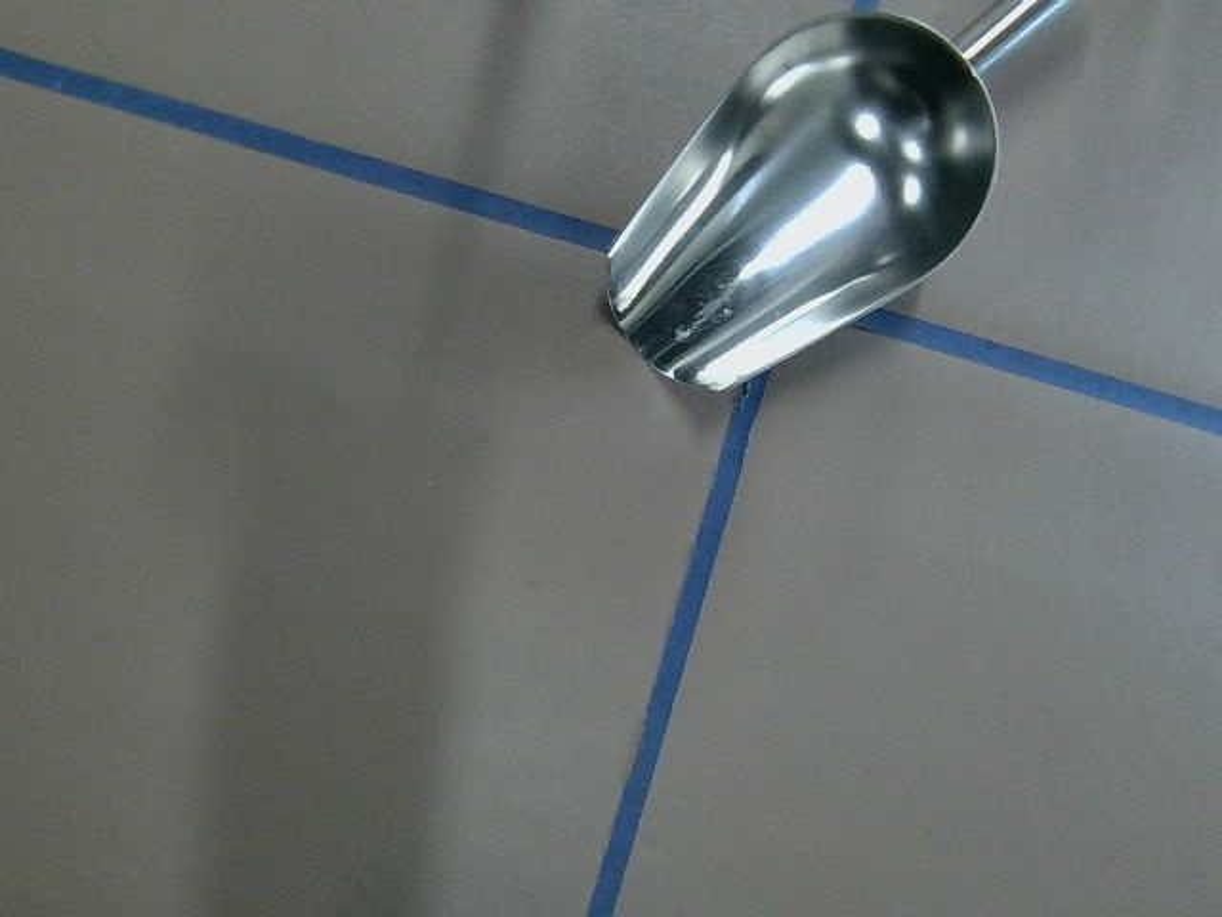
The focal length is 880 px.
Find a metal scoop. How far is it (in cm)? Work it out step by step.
Location: (821, 193)
Opposite edges: (732, 89), (945, 256)
Span in the image = sqrt((945 - 732)^2 + (256 - 89)^2) = 271 px
Real span: about 9.7 cm
Depth = focal length * real span / span in the image = 880 * 9.7 / 271 = 31.5 cm
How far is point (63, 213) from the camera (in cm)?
33.4
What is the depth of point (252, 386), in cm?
34.0
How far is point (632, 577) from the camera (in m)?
0.352
